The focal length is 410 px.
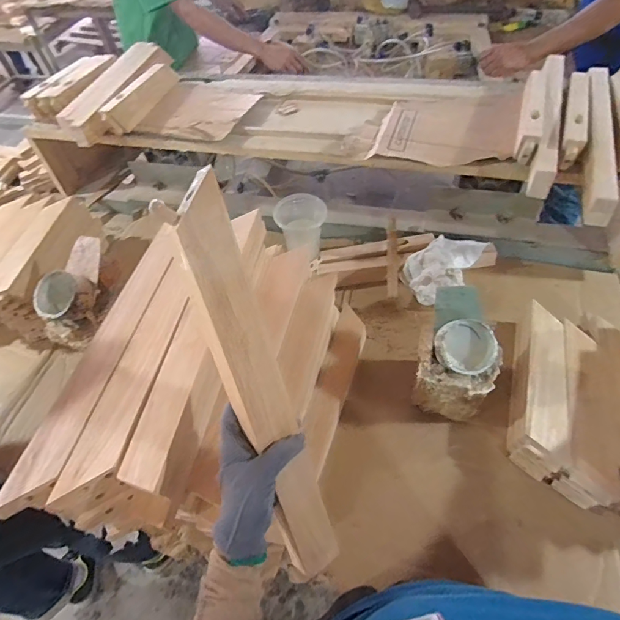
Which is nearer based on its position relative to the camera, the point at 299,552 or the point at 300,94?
the point at 299,552

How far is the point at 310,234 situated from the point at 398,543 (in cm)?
61.5

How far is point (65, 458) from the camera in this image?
45.5cm

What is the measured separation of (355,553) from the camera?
652mm

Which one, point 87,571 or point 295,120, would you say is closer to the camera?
point 295,120

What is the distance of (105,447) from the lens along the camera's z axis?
45.9 centimetres

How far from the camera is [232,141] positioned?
89.3 centimetres

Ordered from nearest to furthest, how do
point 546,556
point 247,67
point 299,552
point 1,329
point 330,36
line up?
point 299,552 < point 546,556 < point 1,329 < point 247,67 < point 330,36

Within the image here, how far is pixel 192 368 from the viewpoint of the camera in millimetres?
500

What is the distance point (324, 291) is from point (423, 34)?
121.4 cm

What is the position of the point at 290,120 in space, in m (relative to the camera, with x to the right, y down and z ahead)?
(-0.044, -0.436, 0.935)

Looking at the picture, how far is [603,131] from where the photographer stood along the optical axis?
0.69 m

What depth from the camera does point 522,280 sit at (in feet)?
3.02

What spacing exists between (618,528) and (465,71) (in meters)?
1.31

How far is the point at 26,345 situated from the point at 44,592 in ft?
2.25

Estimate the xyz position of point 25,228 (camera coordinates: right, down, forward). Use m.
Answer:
(-0.619, -0.177, 0.888)

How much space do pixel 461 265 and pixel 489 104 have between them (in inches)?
13.83

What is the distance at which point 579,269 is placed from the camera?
929mm

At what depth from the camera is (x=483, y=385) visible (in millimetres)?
647

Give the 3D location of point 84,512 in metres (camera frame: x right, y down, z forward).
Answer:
(-0.261, 0.234, 0.471)

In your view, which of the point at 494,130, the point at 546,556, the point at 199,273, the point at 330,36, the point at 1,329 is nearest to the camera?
the point at 199,273

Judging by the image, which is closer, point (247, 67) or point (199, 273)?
point (199, 273)

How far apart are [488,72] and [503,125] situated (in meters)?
0.56
